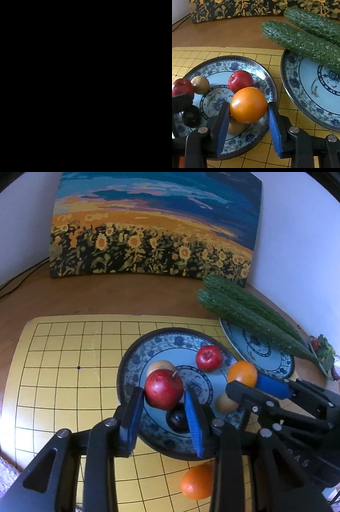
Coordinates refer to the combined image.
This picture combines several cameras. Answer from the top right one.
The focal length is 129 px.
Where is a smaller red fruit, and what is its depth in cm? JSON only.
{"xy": [240, 80], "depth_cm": 14.4}
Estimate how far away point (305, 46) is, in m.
0.144
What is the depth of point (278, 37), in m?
0.164
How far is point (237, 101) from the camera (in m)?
0.109
